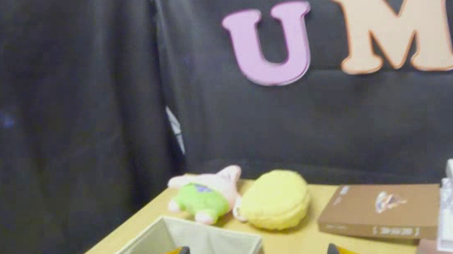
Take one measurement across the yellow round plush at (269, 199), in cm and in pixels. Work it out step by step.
Actual span ≈ 16.0 cm
Opposite edges: (241, 199), (309, 199)
Apparent span = 309 − 241 = 68 px
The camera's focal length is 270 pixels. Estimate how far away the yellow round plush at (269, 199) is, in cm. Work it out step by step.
Depth = focal length × actual span / apparent span = 270 × 16.0 / 68 = 63.5 cm
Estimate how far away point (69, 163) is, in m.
0.66
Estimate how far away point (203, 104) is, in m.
1.07
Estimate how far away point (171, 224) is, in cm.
45.3
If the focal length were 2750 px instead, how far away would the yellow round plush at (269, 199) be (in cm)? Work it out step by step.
Depth = focal length × actual span / apparent span = 2750 × 16.0 / 68 = 647.1 cm
